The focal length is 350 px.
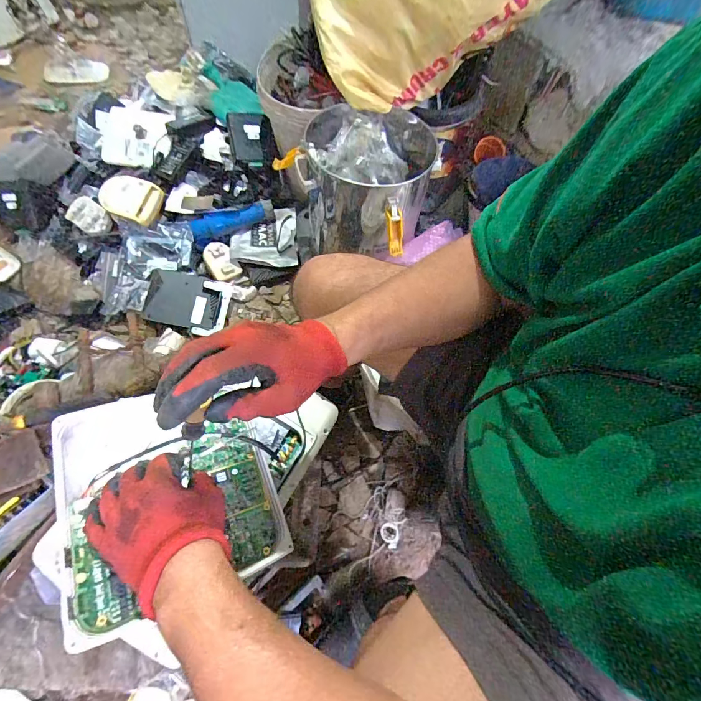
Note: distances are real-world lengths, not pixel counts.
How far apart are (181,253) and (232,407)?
852mm

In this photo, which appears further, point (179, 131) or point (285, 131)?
point (179, 131)

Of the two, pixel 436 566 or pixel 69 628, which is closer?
pixel 69 628

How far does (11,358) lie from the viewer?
83.1cm

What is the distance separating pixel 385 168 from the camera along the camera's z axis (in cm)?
79.1

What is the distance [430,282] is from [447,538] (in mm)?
301

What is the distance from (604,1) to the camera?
86.7cm

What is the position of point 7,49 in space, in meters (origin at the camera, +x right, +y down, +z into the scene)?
(-1.357, -1.189, 1.381)

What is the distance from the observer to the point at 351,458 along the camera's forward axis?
2.760 ft

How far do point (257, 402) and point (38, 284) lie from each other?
3.736 ft

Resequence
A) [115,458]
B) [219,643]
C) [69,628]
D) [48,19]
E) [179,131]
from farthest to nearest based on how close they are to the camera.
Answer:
[48,19] → [179,131] → [115,458] → [69,628] → [219,643]

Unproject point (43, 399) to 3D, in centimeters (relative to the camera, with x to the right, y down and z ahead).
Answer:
(-42.1, 6.8, 47.9)

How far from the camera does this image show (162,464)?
34.0cm

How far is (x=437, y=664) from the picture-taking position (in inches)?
11.12

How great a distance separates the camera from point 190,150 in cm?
100.8

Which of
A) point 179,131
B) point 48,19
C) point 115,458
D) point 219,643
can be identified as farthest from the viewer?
point 48,19

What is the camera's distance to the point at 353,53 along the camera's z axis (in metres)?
0.72

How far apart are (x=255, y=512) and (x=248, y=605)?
158 mm

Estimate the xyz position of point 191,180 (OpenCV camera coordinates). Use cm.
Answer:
(-46.3, -49.4, 101.7)

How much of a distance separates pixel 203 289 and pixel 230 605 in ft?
2.75

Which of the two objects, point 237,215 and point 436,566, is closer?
point 436,566

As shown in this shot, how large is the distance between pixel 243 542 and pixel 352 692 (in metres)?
0.21

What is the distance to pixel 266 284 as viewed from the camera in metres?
1.05
